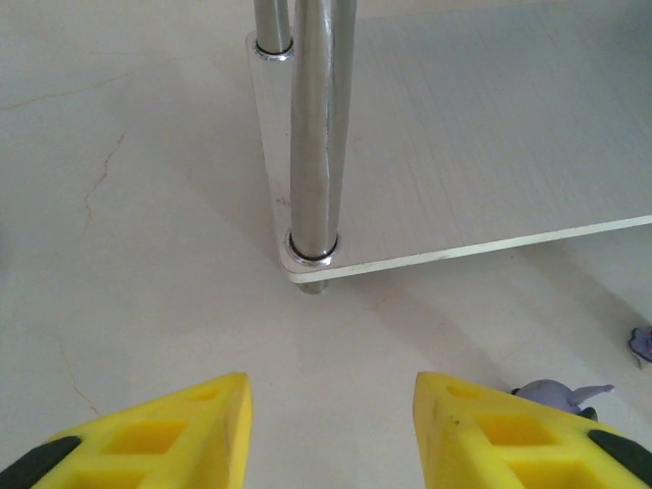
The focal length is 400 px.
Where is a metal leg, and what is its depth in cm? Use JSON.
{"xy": [324, 28], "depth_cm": 11.4}
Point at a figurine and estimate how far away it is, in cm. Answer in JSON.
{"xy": [551, 392], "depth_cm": 21.4}
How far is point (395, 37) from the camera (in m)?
0.302
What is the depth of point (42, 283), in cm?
27.5
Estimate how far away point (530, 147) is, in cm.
26.3
